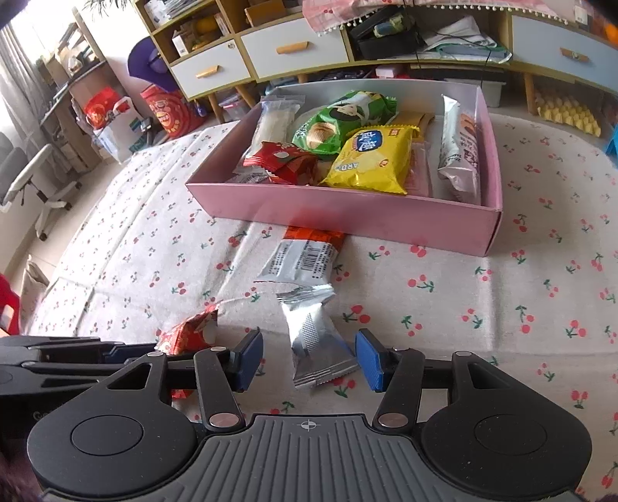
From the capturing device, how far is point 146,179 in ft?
1.274

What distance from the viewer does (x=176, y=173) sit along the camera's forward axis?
1.167 ft

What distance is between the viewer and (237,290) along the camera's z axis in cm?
21.3

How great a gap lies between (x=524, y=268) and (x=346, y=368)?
0.137 m

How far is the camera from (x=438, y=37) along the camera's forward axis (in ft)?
2.029

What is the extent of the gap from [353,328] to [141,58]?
1.483 meters

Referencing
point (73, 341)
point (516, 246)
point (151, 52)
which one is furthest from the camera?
point (151, 52)

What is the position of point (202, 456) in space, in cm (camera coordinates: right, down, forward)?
(-2.0, 3.6, 4.3)

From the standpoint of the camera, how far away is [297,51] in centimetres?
79.1

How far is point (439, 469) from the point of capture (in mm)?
38

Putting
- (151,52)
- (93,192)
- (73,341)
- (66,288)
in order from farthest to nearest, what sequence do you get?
(93,192) > (151,52) > (66,288) > (73,341)

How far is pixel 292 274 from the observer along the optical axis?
0.616 feet

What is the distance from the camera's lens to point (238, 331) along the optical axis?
0.193 meters

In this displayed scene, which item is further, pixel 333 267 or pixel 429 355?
pixel 333 267

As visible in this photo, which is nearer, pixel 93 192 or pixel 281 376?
pixel 281 376

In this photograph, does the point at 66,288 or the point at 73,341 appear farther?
the point at 66,288

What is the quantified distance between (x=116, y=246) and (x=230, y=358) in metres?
0.308

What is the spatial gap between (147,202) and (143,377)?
34.4 cm

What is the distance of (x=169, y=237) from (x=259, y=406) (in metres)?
0.201

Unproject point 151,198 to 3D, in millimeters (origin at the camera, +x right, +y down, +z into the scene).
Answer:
(-214, -92, 342)

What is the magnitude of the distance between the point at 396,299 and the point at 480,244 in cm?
6.7

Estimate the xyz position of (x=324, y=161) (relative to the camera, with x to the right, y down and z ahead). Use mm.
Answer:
(12, -88, 231)

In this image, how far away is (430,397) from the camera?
134 millimetres
